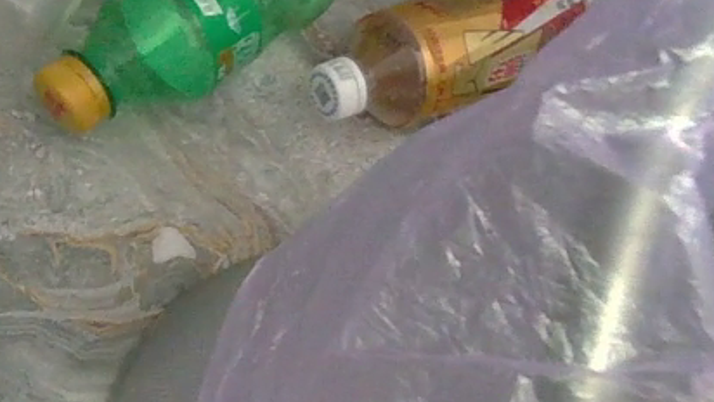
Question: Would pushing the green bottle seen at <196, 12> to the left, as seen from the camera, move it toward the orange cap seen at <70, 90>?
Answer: Yes

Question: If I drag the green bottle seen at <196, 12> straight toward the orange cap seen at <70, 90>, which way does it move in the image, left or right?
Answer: Left

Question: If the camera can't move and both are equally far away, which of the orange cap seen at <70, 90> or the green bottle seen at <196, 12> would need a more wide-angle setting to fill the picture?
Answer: The green bottle

